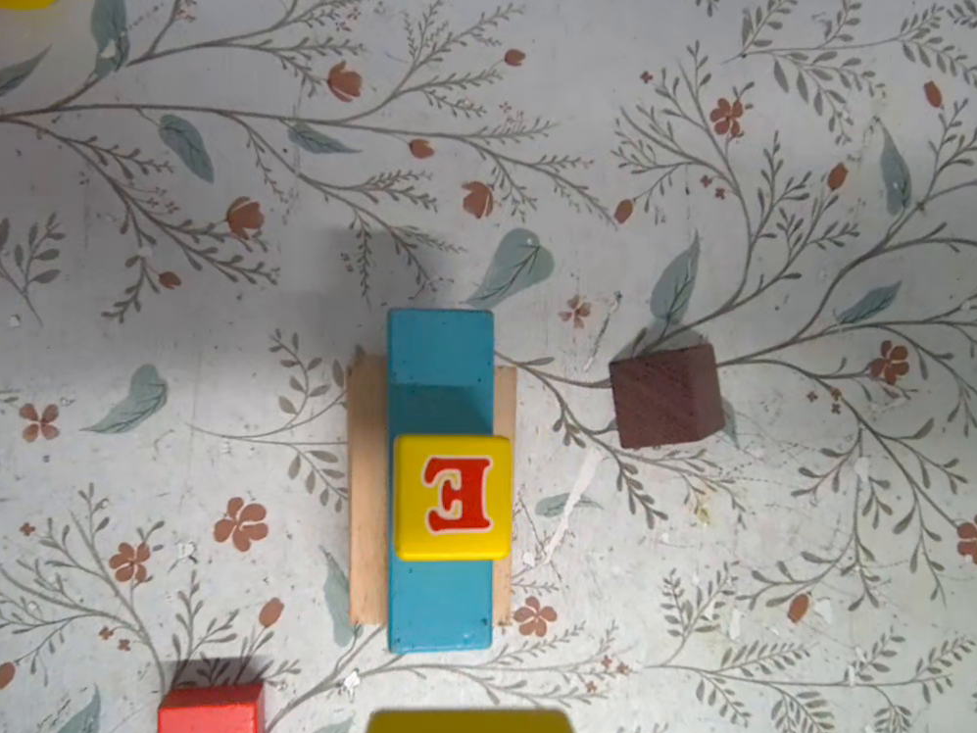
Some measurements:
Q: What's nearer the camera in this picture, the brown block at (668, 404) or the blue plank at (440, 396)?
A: blue plank
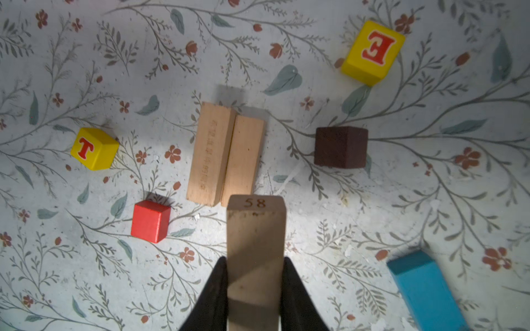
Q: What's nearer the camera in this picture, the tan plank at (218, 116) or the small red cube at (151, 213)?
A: tan plank
